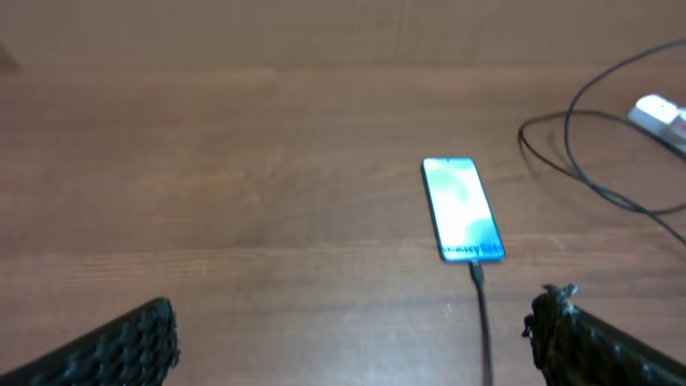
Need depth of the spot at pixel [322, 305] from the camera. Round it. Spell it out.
thirty-seven centimetres
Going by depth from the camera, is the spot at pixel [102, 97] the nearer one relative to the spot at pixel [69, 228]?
no
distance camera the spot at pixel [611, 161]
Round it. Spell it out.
fifty-one centimetres
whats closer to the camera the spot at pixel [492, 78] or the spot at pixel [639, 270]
the spot at pixel [639, 270]
